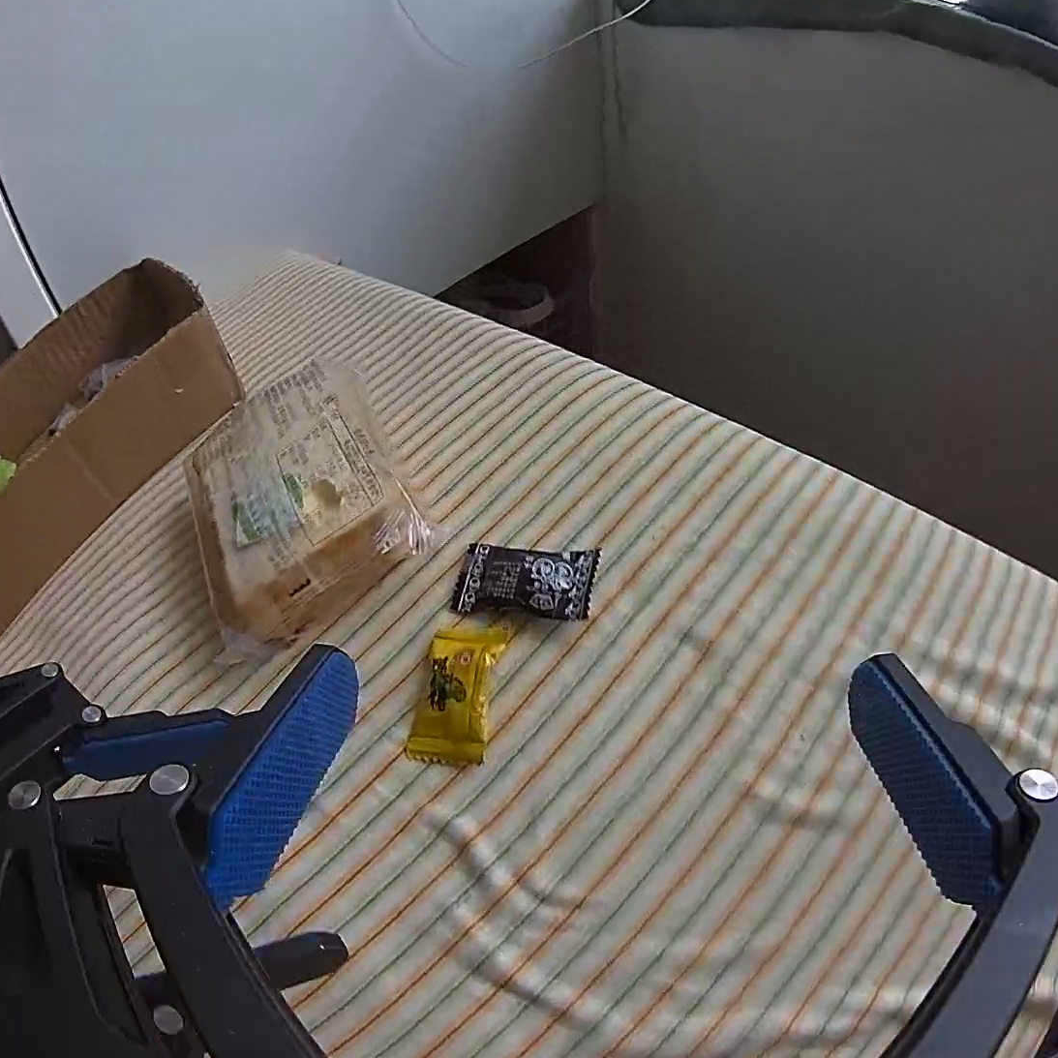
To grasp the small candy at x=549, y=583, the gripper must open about 0.8 in.
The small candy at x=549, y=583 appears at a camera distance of 7.9 in.
